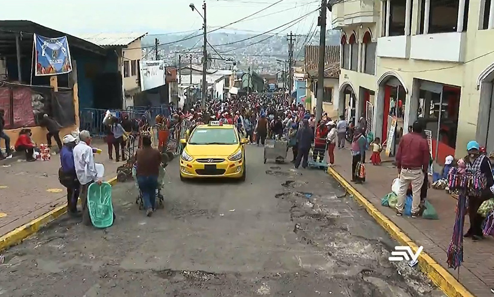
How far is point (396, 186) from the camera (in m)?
10.102
